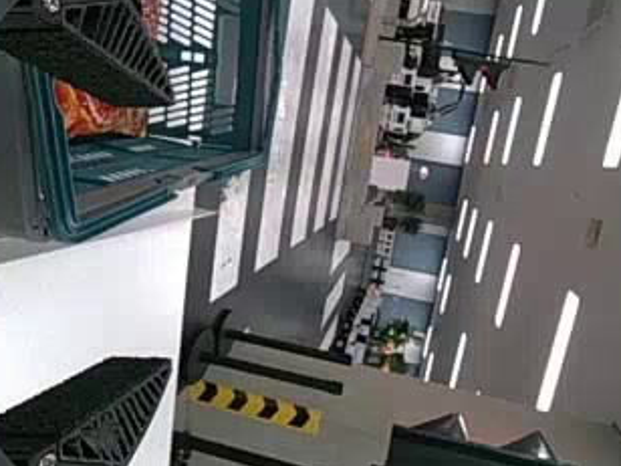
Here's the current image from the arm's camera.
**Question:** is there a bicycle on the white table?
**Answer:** no, there isn't

**Question:** For the crate at x=263, y=113 and the spot at pixel x=470, y=81, whose distance to the camera is larger?
**Answer:** It's the spot at pixel x=470, y=81.

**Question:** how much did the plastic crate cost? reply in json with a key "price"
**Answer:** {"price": "can't tell from the photo"}

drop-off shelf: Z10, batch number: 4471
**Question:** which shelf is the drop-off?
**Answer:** shelf Z10

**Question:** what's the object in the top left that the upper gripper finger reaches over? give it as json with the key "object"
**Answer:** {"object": "plastic crate"}

